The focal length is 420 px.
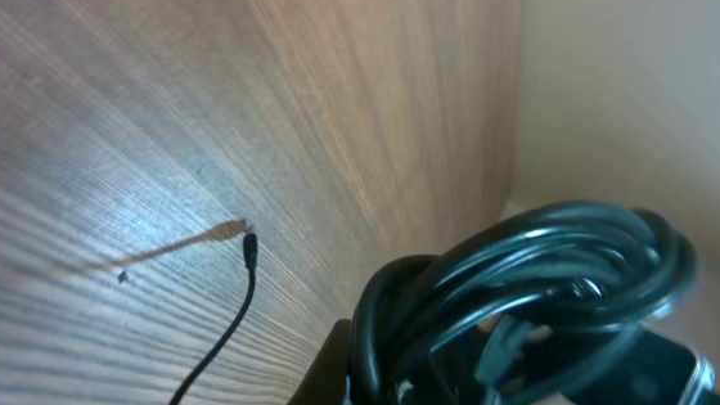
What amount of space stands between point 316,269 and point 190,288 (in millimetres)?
126

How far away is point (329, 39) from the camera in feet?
0.849

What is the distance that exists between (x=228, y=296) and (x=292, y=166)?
0.092 m

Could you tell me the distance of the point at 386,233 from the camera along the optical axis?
44.2cm

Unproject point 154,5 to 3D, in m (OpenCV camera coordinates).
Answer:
(-0.081, -0.078, 0.166)

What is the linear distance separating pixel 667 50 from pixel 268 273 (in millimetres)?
551

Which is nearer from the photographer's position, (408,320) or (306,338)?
(408,320)

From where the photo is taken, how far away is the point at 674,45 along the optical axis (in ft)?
1.611

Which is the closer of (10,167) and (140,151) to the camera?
(10,167)

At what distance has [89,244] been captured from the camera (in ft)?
0.592

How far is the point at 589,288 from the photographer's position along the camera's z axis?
10.3 cm

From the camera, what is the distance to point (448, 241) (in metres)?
0.662

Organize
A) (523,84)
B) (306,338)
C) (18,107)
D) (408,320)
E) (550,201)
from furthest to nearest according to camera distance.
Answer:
1. (550,201)
2. (523,84)
3. (306,338)
4. (18,107)
5. (408,320)

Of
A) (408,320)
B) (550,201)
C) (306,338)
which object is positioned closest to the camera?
(408,320)

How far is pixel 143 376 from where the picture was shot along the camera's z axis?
0.763 ft

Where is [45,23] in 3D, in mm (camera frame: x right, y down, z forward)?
(-104, -59, 141)

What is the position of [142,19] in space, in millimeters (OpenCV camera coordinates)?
(-85, -72, 165)

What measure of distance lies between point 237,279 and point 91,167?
0.121 metres

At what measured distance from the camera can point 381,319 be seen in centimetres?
8.9

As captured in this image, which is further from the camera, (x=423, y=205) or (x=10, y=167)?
(x=423, y=205)

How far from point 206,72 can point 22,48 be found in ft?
0.232

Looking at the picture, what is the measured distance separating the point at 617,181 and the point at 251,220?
28.78 inches

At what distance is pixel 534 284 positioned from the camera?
9.9 centimetres
